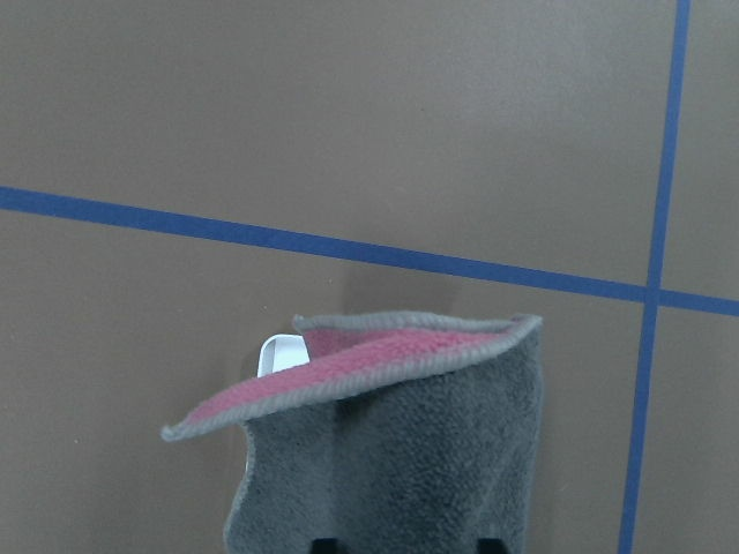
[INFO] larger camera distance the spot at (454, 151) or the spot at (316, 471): the spot at (454, 151)
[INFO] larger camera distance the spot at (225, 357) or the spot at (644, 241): the spot at (644, 241)
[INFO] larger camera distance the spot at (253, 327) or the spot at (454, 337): the spot at (253, 327)
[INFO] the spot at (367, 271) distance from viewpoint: 0.28 metres
